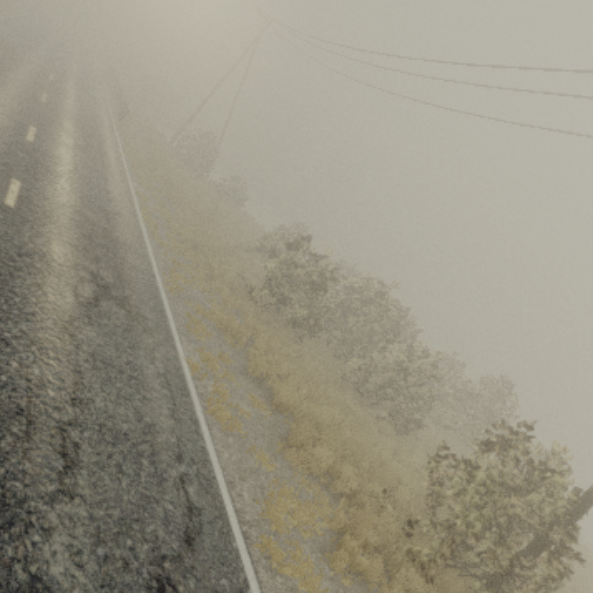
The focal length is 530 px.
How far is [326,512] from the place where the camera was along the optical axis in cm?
917

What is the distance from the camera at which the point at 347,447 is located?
12143 mm

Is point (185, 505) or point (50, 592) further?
point (185, 505)

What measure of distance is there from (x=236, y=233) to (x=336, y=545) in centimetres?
2015

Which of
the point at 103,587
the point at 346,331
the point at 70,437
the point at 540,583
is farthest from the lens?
the point at 346,331

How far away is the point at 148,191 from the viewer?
2289cm

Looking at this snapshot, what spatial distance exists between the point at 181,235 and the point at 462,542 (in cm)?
1387

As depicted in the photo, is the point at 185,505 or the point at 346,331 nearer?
the point at 185,505

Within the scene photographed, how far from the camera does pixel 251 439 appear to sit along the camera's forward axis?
996 cm

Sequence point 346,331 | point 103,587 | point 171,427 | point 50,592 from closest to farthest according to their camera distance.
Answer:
point 50,592
point 103,587
point 171,427
point 346,331

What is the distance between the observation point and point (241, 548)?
6.71m

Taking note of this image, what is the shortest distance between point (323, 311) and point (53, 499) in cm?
1386

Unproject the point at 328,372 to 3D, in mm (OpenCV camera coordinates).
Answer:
(1047, 2516, 16884)

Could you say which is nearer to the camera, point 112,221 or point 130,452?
point 130,452

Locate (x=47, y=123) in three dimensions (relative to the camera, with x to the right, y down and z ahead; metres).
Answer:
(-8.39, -5.75, 19.00)

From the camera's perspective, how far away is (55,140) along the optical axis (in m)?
17.9

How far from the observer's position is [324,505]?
31.2 feet

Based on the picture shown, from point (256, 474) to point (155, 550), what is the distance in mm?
3491

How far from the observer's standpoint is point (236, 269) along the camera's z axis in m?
20.4

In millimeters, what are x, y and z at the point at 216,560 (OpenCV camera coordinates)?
(-941, 3169, 6160)
